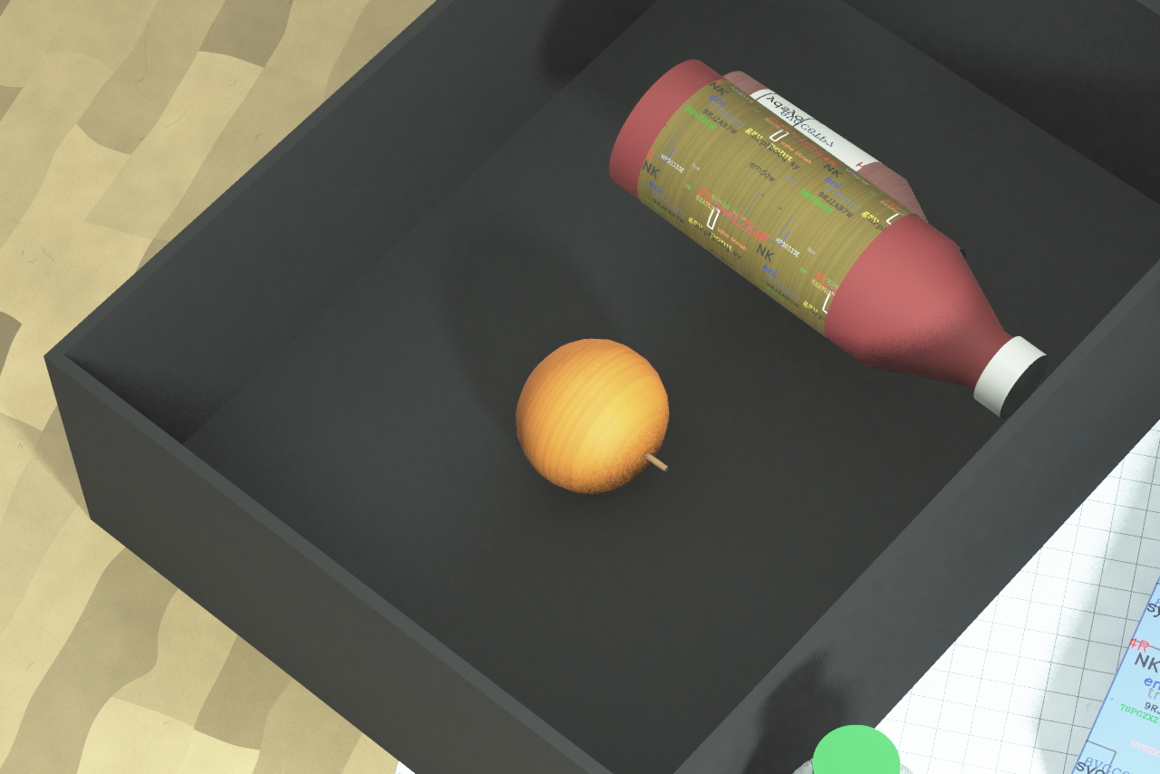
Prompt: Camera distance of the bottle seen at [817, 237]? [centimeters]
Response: The camera is separated from the bottle seen at [817, 237] by 149 cm.

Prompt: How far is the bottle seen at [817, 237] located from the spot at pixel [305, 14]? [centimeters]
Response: A string stretched from the bottle seen at [817, 237] to the spot at pixel [305, 14] would measure 30 cm.

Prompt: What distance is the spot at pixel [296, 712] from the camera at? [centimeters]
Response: In this image, the depth of the spot at pixel [296, 712] is roughly 149 cm.

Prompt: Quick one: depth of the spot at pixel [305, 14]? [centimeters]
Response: The depth of the spot at pixel [305, 14] is 168 cm.

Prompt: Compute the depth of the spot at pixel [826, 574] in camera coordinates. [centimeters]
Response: From where the picture was taken, the spot at pixel [826, 574] is about 151 cm away.

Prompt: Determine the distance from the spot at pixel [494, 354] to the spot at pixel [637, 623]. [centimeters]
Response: The spot at pixel [494, 354] and the spot at pixel [637, 623] sit about 14 cm from each other.

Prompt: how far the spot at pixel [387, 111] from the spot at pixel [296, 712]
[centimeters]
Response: The segment joining the spot at pixel [387, 111] and the spot at pixel [296, 712] has a length of 24 cm.

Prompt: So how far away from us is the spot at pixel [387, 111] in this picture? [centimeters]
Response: The distance from the camera to the spot at pixel [387, 111] is 153 cm.

